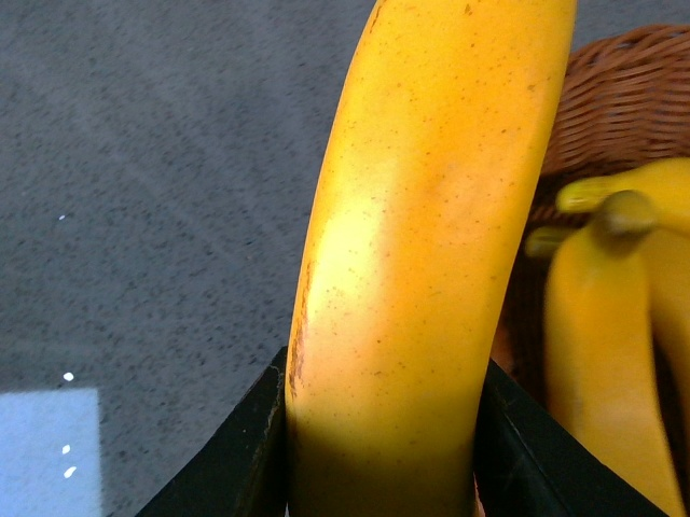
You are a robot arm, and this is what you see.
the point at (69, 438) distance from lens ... 23.0 centimetres
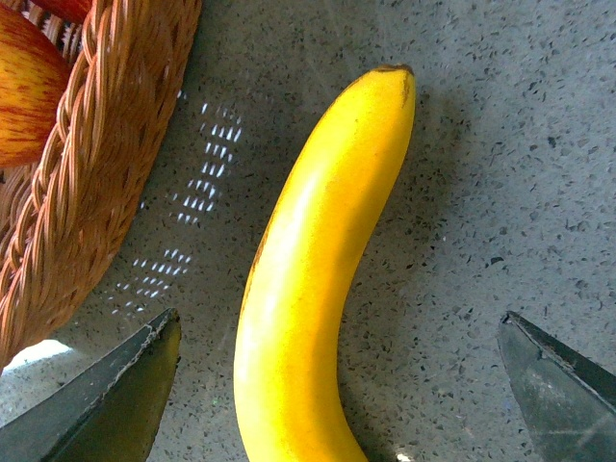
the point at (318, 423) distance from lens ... 13.9 centimetres
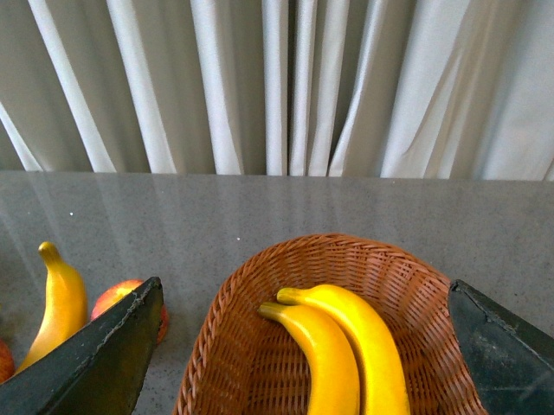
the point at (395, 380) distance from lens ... 26.0 centimetres
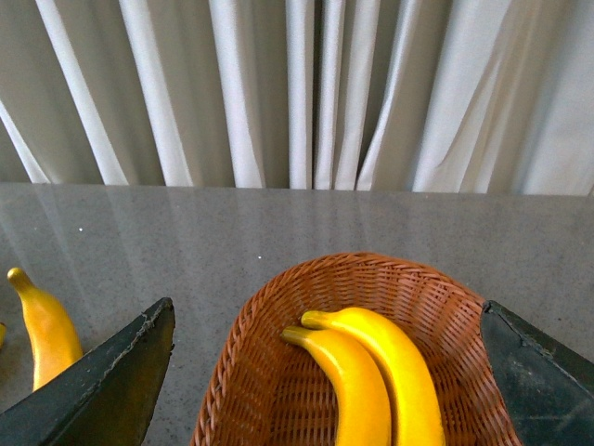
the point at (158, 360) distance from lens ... 8.8 centimetres
